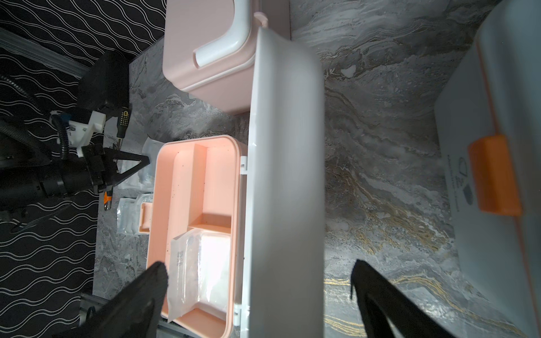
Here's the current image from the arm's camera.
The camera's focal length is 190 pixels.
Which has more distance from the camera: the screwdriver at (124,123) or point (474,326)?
the screwdriver at (124,123)
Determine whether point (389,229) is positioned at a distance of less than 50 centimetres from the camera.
yes
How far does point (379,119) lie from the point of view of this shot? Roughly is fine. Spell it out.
twenty-seven centimetres
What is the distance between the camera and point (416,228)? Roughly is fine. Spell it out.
twenty-three centimetres
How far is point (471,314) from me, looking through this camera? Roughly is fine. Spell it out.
twenty centimetres
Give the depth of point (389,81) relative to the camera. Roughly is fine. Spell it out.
twenty-seven centimetres
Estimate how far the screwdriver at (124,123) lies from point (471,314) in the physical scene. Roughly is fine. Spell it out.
eighty-one centimetres
